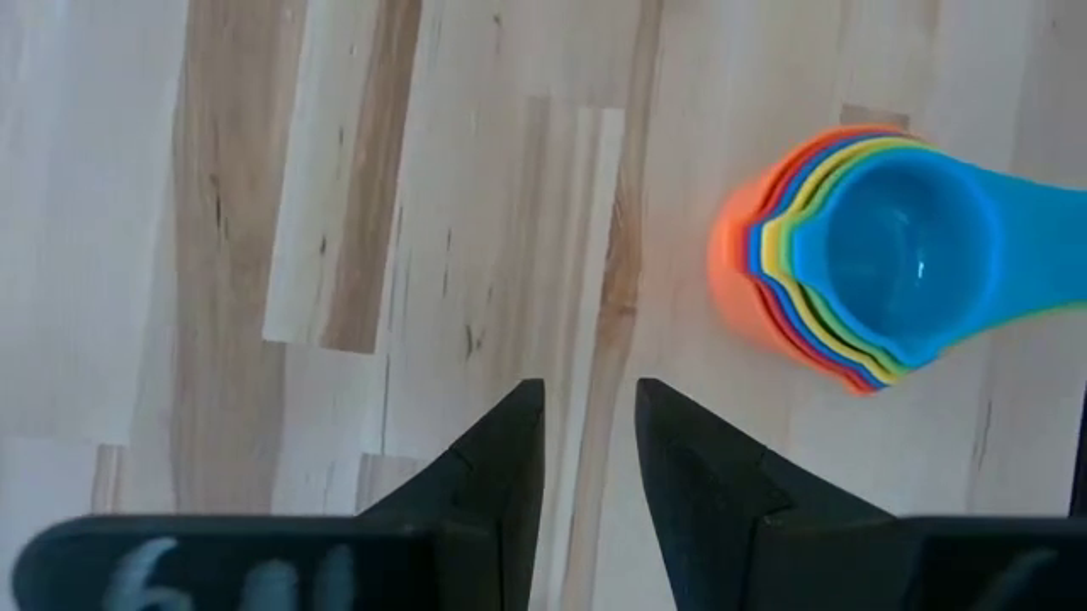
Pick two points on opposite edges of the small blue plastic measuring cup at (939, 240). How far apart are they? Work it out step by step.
Physical size ≈ 6.2 cm
Endpoints: (939, 153), (939, 353)
Size in pixels = 353 - 153 = 200 px
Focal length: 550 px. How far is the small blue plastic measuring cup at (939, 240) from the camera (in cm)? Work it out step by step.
Depth = focal length · physical size / size in pixels = 550 · 6.2 / 200 = 17.1 cm
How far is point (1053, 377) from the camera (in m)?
0.246
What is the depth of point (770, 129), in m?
0.233
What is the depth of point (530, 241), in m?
0.225
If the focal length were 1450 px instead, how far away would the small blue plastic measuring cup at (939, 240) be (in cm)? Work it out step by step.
Depth = focal length · physical size / size in pixels = 1450 · 6.2 / 200 = 45.0 cm
